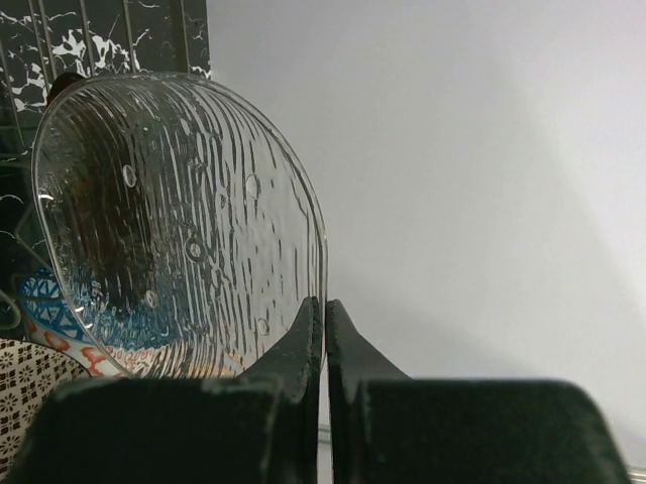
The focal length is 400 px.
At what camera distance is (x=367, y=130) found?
58.6cm

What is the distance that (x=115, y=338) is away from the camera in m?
0.208

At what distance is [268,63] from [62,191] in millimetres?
457

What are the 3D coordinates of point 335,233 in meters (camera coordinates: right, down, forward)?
(0.014, -0.021, 0.649)

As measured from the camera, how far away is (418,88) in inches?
21.82

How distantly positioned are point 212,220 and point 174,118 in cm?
4.7

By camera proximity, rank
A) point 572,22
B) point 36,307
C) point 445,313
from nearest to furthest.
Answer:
1. point 36,307
2. point 572,22
3. point 445,313

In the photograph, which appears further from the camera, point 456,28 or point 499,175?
point 499,175

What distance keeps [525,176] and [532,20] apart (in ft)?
0.664

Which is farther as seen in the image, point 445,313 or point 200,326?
point 445,313

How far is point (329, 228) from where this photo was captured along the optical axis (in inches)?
25.51

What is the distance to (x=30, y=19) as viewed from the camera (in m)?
0.295

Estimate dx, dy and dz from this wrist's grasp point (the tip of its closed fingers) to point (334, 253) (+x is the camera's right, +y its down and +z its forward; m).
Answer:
(0.014, -0.007, 0.512)

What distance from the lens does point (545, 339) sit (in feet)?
2.111

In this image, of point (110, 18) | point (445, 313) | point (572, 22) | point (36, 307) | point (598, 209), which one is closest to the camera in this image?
point (36, 307)

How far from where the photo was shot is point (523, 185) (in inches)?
22.50

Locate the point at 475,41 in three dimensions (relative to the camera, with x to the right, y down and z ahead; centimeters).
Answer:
(19.9, -27.3, 52.2)

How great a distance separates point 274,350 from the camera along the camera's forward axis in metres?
0.089

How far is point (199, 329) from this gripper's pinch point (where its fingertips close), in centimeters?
8.2

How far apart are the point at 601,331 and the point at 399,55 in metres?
0.528

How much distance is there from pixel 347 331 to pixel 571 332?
669mm

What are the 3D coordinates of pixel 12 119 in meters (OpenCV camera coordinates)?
(-0.230, -0.093, 0.286)

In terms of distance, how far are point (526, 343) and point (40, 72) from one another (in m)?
0.718

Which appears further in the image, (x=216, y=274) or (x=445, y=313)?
(x=445, y=313)

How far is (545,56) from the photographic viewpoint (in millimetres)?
514

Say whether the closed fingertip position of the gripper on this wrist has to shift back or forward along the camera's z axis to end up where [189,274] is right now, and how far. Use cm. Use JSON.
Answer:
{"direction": "forward", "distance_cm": 4.2}

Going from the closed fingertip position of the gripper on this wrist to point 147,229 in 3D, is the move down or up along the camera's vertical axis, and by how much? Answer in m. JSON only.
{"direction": "up", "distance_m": 0.028}
